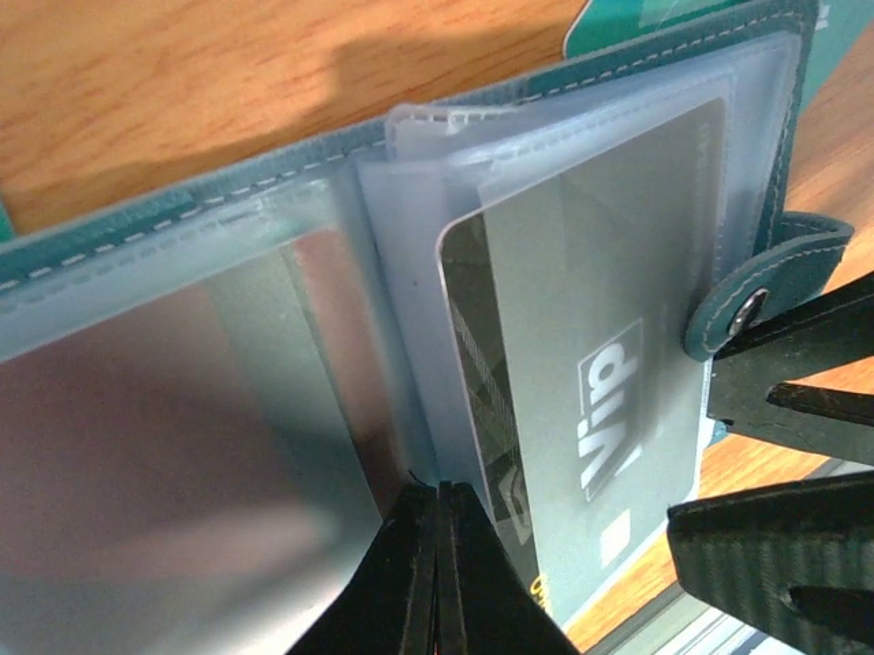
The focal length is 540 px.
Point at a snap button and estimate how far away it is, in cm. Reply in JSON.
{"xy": [751, 307], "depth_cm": 9.5}
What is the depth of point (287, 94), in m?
0.06
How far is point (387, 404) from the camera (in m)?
0.08
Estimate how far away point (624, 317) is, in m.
0.08
